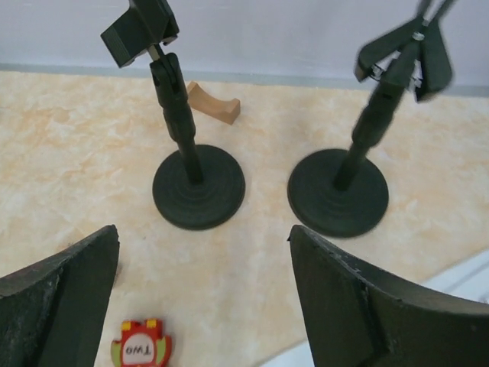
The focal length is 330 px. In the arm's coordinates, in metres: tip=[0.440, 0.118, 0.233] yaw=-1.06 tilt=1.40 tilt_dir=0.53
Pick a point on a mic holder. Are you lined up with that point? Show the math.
Mic holder: pixel (198, 183)
Spot straight below the gripper: (229, 312)
Gap right in the image: about -0.032 m
Gap up in the image: about 0.138 m
Image right, in the arm's axes = (cos(yaw), sin(yaw)) = (cos(-1.06), sin(-1.06)) = (0.489, -0.872)
Image up, in the arm's axes = (-sin(yaw), cos(yaw)) = (0.872, 0.489)
Move = gap right * image right + gap up * image up = -0.032 * (0.489, -0.872) + 0.138 * (0.872, 0.489) = (0.105, 0.095) m
Goal = tip + move = (0.440, 0.118) + (0.105, 0.095) = (0.545, 0.213) m
Length of the move = sqrt(0.105^2 + 0.095^2) = 0.142 m
Lined up (within 0.02 m)? 0.142 >= 0.02, so no
